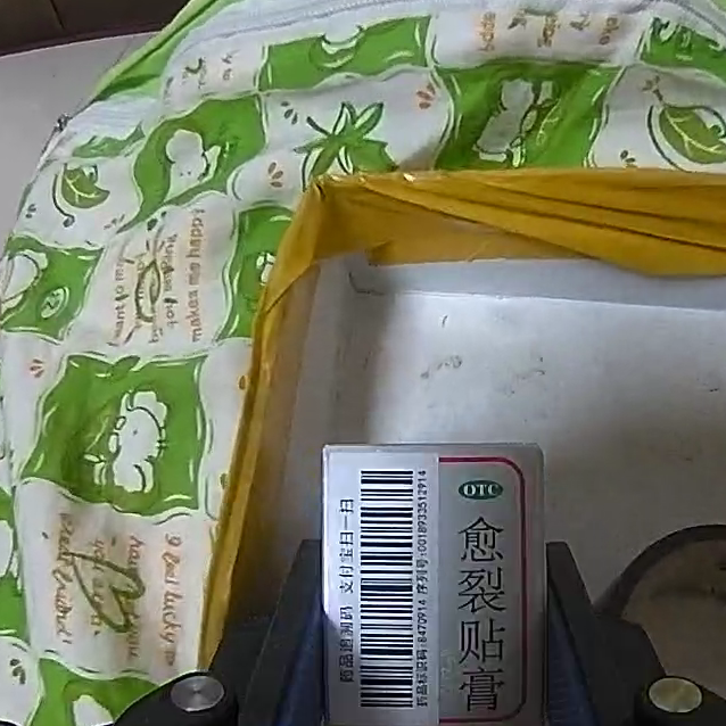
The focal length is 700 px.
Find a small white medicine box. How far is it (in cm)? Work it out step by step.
Position in the image: (432, 586)
Endpoints: (320, 589), (544, 589)
Size in pixels = 544 − 320 = 224 px
Real size ≈ 3.3 cm
Distance from the camera = focal length × real size / size in pixels = 700 × 3.3 / 224 = 10.3 cm
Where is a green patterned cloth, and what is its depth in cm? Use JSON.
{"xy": [99, 413], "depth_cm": 15.8}
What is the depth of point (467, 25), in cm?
15.1
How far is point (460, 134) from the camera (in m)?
0.16
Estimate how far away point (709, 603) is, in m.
0.12
